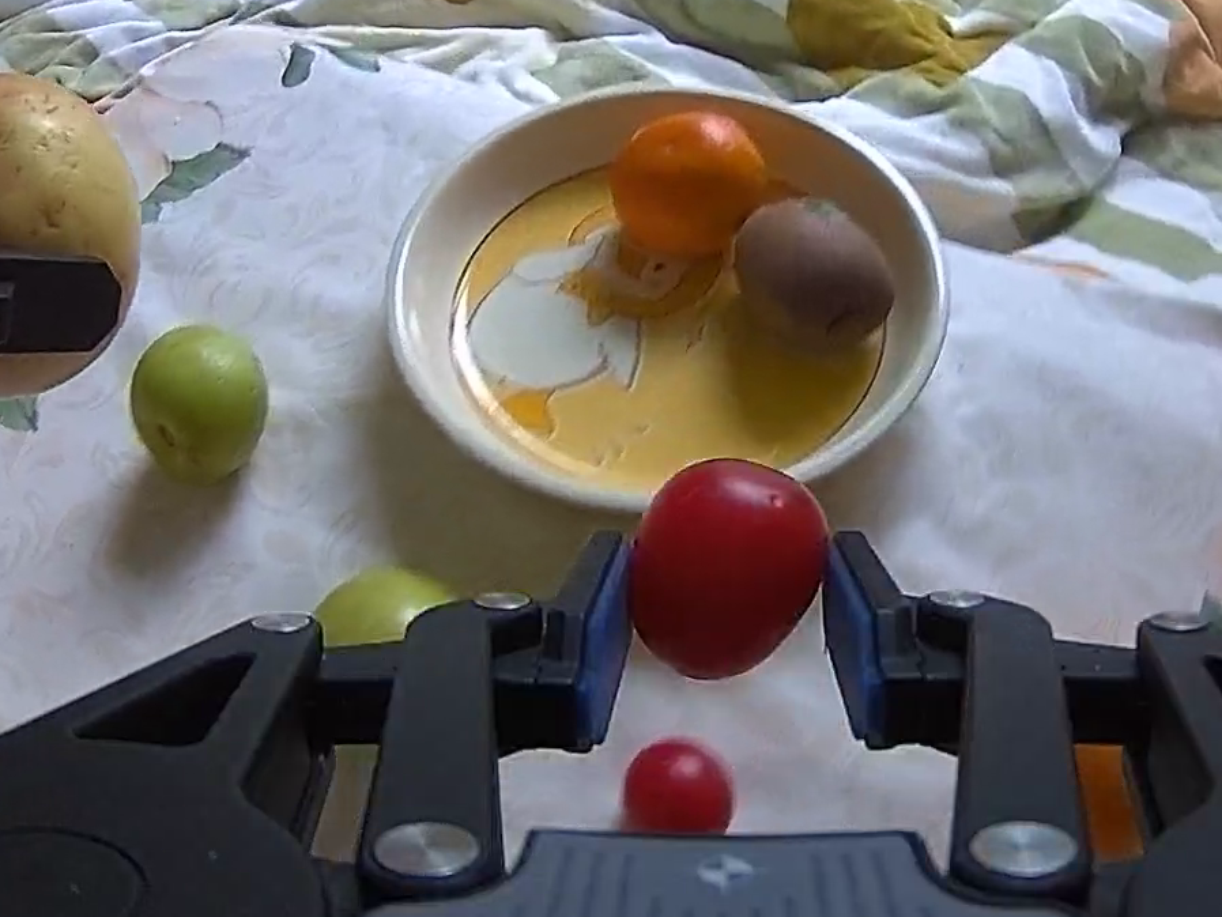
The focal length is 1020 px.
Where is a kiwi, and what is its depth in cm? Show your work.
Position in the image: (814, 272)
Opposite edges: (751, 216), (870, 335)
Apparent size = sqrt((870 - 751)^2 + (335 - 216)^2) = 168 px
Physical size ≈ 5.9 cm
Depth = focal length * physical size / apparent size = 1020 * 5.9 / 168 = 35.8 cm
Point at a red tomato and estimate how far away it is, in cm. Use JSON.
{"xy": [730, 589], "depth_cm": 12.7}
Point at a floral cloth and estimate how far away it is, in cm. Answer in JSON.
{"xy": [1117, 433], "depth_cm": 34.6}
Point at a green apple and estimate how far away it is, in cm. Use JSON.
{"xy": [199, 406], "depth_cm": 29.5}
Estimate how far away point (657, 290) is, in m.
0.374
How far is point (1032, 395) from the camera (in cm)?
35.5
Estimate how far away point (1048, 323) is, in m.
0.383
